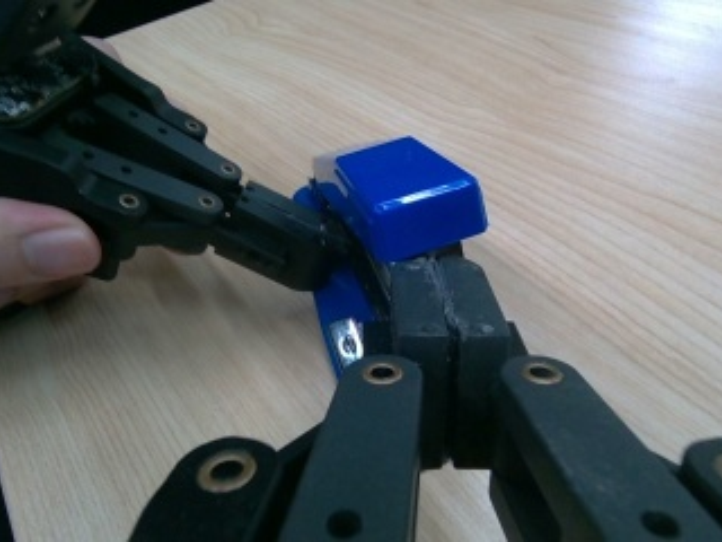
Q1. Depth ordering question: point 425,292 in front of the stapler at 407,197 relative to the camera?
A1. Yes.

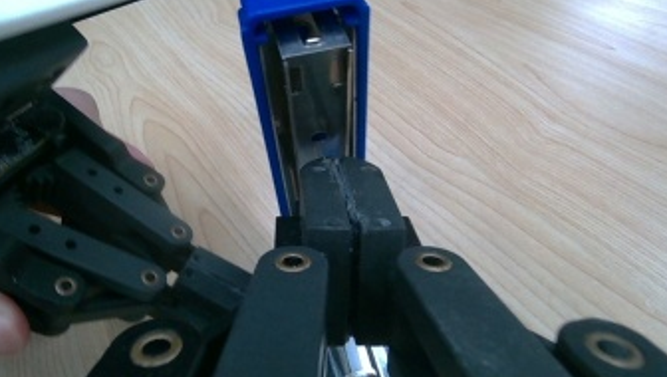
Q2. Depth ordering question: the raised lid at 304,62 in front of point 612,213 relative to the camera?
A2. Yes.

